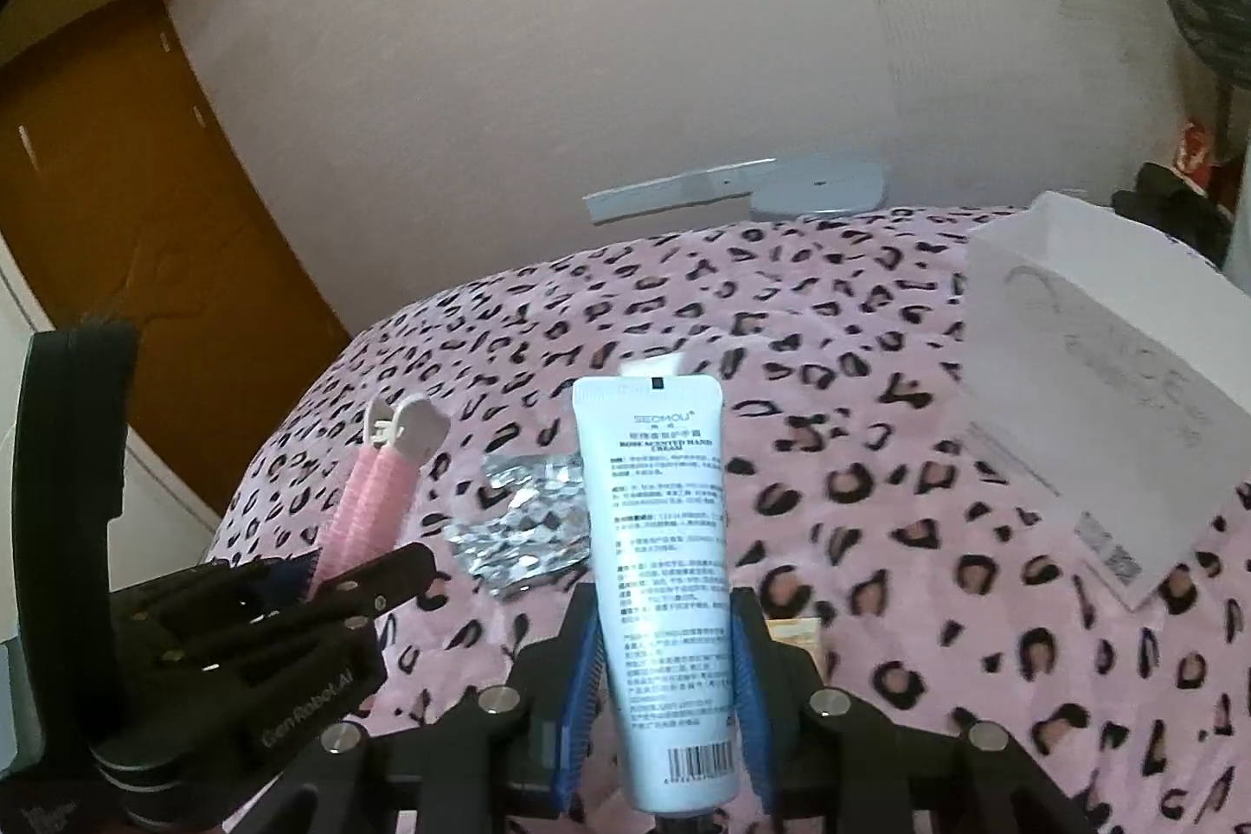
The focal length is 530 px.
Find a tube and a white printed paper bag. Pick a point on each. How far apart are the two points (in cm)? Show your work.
Tube: pixel (651, 435), depth ≈ 12.0 cm
White printed paper bag: pixel (1059, 306), depth ≈ 20.6 cm
Offset across the image ≈ 21.5 cm
Depth offset = 20.6 - 12.0 = 8.6 cm
Straight-line distance = √(offset across the image² + depth offset²) = √(21.5² + 8.6²) = 23.2 cm
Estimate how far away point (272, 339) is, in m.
1.47
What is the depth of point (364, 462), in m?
0.18
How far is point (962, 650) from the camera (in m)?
0.26
